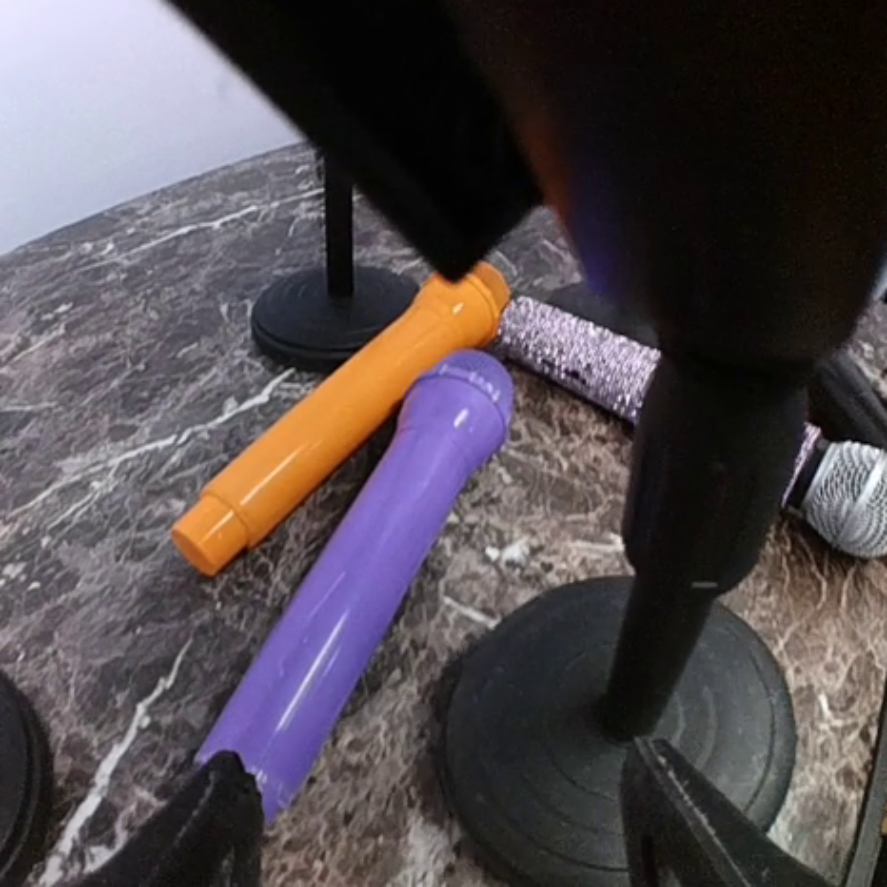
<question>If the purple microphone located at x=288, y=701 got shoved toward the orange microphone located at x=453, y=316, would it move to the right from the camera's view?</question>
<answer>yes</answer>
<question>Would sliding the purple microphone located at x=288, y=701 a little leftward in the image bring it nearer to the orange microphone located at x=453, y=316?</question>
<answer>no</answer>
<question>Viewed upside down, would the orange microphone located at x=453, y=316 look higher in the photo than the purple microphone located at x=288, y=701?</question>
<answer>no</answer>
<question>Suppose we store range-from-camera for the purple microphone located at x=288, y=701 and the orange microphone located at x=453, y=316. Which gets the minimum of the two ranges, the orange microphone located at x=453, y=316 or the purple microphone located at x=288, y=701?</question>
<answer>the purple microphone</answer>
<question>If you pan a magnifier upward starting at the photo's bottom edge, which of the purple microphone located at x=288, y=701 or the orange microphone located at x=453, y=316 does it pass over first?</question>
<answer>the purple microphone</answer>
<question>If the lens is focused on the orange microphone located at x=453, y=316, should I tell the photographer to turn the focus farther or nearer to sharpen the purple microphone located at x=288, y=701?</question>
<answer>nearer</answer>
